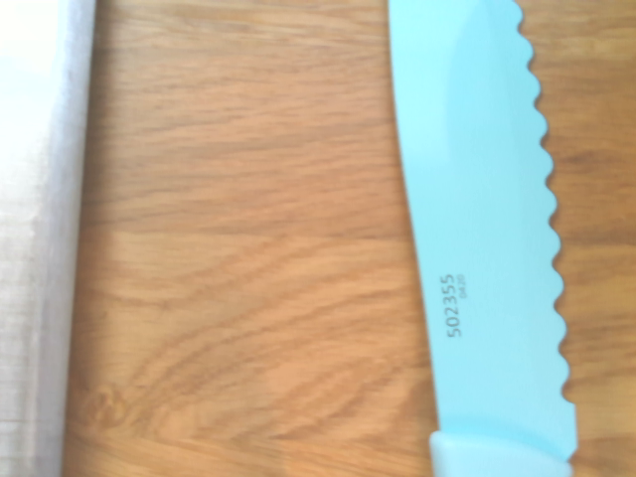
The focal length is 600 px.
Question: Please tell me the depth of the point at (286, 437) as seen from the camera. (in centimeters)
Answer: 15.2 centimeters.

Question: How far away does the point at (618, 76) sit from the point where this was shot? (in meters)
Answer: 0.161 meters.

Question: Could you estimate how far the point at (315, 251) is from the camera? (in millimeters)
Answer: 157 millimeters.

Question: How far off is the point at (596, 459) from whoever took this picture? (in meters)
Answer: 0.155 meters.

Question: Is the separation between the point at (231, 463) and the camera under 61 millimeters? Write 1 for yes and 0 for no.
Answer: 0

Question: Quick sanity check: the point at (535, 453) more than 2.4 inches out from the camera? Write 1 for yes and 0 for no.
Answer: 1

